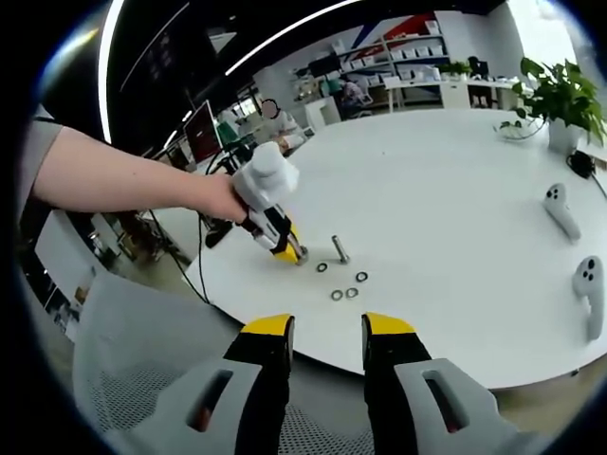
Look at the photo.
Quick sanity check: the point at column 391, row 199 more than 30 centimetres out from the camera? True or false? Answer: true
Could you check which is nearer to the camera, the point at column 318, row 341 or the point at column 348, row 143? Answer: the point at column 318, row 341
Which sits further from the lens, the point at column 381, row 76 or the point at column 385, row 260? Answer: the point at column 381, row 76
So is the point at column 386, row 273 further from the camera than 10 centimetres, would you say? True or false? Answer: true
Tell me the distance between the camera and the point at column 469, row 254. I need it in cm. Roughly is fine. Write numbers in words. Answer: twenty-four centimetres
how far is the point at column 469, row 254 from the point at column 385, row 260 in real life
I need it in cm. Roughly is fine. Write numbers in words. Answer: fourteen centimetres
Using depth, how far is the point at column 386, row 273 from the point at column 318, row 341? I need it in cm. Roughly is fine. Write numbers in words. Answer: fourteen centimetres
